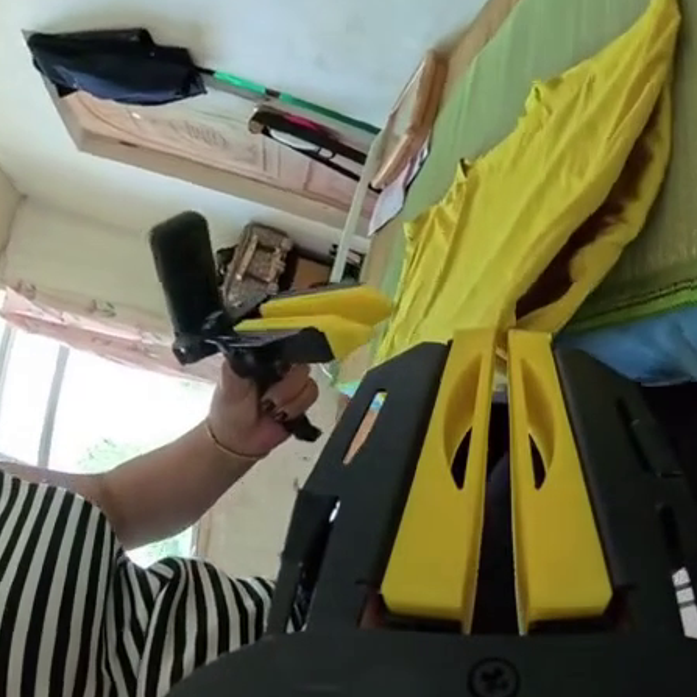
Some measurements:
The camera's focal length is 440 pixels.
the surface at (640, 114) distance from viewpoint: 0.9 feet
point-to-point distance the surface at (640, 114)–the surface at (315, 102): 5.7 feet
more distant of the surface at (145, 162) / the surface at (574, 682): the surface at (145, 162)
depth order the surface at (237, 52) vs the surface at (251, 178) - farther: the surface at (251, 178)
